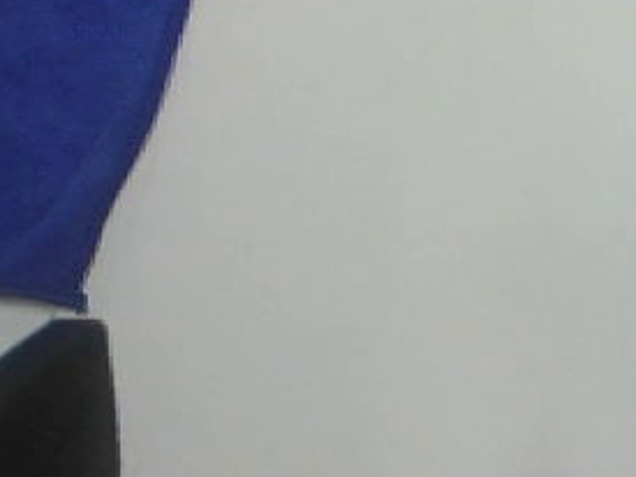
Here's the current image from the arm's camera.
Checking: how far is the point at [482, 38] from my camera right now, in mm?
about 374 millimeters

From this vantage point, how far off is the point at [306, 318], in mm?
about 340 millimeters

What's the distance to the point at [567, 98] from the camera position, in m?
about 0.362 meters

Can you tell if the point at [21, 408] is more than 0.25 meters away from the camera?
nope

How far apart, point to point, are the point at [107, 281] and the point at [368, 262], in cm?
about 7.5 centimeters

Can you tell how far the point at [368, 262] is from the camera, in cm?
about 34.5 centimeters

